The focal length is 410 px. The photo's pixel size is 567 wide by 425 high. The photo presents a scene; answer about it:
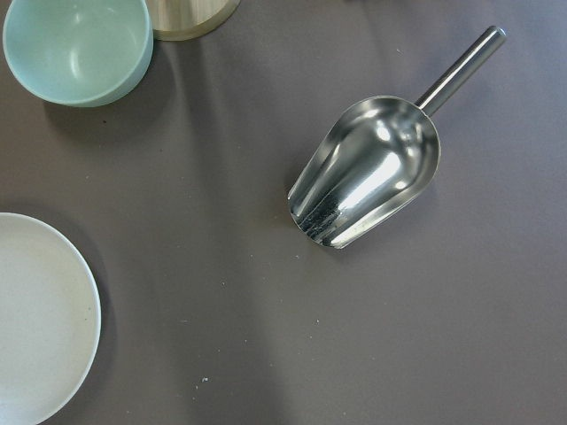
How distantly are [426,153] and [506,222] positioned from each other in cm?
10.8

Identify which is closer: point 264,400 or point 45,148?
point 264,400

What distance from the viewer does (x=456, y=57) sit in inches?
15.78

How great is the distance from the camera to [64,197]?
16.03 inches

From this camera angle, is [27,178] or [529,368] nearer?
[529,368]

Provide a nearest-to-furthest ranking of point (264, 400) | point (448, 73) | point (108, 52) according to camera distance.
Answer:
point (448, 73), point (264, 400), point (108, 52)

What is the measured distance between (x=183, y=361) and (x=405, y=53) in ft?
1.205

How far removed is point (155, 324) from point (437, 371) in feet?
0.874

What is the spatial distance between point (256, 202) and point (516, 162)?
9.85 inches

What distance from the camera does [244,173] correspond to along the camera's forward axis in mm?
401

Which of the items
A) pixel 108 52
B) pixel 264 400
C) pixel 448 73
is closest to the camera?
pixel 448 73

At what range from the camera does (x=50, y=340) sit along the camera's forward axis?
0.390 meters

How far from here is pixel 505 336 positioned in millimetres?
375

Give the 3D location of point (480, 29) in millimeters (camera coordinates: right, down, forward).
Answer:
(193, -179, 402)

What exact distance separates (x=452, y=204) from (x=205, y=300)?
25.1 centimetres

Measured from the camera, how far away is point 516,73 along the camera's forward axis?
0.396 metres

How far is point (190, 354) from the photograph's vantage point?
38.7 centimetres

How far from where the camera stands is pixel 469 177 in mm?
390

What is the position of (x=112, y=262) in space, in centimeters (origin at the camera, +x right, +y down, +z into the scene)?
(-16.7, 5.0, 39.9)

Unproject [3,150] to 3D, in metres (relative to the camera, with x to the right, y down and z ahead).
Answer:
(-0.285, -0.062, 0.415)

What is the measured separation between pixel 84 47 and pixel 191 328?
0.297 m

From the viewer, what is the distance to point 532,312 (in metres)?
0.376

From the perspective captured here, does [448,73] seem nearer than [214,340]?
Yes
